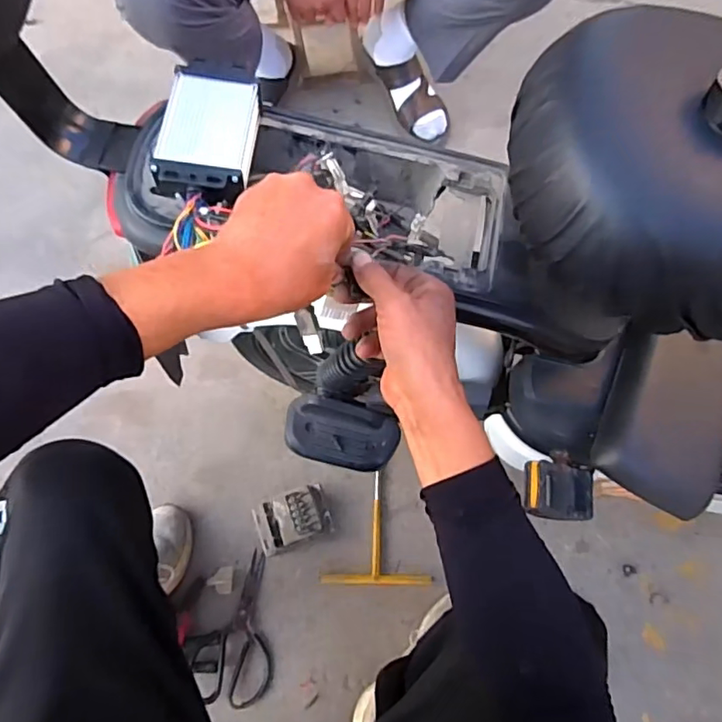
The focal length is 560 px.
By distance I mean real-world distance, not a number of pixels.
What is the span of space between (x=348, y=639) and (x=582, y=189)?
30.33 inches

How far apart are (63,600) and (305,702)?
1.669 ft

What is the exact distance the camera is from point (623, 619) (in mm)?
889

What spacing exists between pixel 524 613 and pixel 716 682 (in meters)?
0.720

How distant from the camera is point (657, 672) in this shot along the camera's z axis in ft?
2.820

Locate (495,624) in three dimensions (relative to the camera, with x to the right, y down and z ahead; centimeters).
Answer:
(9.3, 18.3, 38.9)

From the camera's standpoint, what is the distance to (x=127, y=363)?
286 mm

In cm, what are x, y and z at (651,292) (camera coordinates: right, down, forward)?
(17.6, -4.1, 34.1)

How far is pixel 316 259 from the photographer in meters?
0.351

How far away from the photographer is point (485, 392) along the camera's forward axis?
0.690 m

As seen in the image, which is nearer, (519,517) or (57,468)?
(519,517)

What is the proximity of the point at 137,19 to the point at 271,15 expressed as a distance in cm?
63.5

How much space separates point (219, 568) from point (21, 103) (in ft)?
2.308

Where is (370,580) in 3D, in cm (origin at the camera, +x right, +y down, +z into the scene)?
(1.5, 35.1, 90.2)

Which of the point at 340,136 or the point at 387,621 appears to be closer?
the point at 340,136

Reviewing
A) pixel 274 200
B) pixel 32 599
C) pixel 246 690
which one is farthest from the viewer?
pixel 246 690

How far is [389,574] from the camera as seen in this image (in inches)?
35.60

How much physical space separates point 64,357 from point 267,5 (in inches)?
53.39

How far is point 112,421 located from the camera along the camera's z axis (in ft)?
3.290

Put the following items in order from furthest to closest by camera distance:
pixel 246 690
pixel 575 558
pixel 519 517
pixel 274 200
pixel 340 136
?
pixel 575 558
pixel 246 690
pixel 340 136
pixel 519 517
pixel 274 200

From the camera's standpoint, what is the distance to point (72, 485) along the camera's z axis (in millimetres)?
471

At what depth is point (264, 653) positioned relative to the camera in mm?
857

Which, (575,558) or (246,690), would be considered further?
(575,558)
